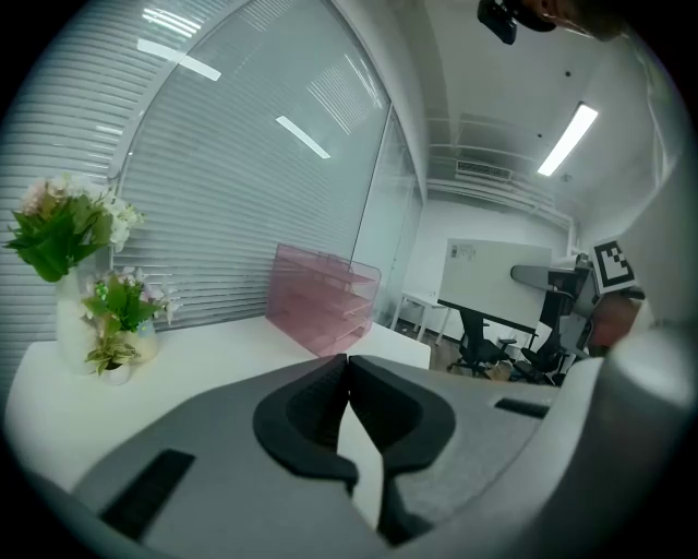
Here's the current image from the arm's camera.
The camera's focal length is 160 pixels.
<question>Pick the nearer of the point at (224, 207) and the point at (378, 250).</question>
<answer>The point at (224, 207).</answer>
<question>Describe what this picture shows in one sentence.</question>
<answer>A fisheye view past a gripper's black fingers shows a white table with potted flowers and a pink mesh rack beside a glass partition with blinds, with a whiteboard and black office chairs in the room behind.</answer>
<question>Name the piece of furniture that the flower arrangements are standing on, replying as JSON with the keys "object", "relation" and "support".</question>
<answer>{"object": "flower arrangements", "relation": "on", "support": "white table"}</answer>
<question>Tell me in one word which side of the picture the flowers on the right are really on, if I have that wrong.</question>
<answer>Left</answer>
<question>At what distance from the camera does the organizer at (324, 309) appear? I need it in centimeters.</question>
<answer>47.1 centimetres.</answer>
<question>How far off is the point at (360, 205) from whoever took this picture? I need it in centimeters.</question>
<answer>102.1 centimetres.</answer>
